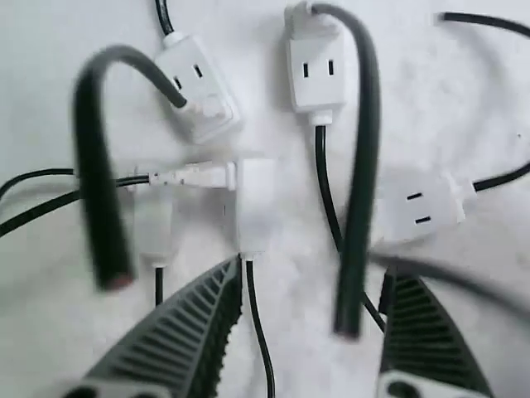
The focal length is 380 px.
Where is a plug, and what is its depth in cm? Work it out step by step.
Pixel: (210, 114)
Edge pixels: (178, 33), (215, 135)
Size in the image = sqrt((215 - 178)**2 + (135 - 33)**2) = 109 px
Actual size ~ 5.2 cm
Distance from the camera = focal length * actual size / size in the image = 380 * 5.2 / 109 = 18.1 cm
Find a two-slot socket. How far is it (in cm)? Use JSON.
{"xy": [416, 195], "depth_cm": 17.4}
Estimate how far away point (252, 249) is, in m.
0.182
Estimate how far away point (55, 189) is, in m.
0.209
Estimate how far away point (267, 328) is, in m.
0.211
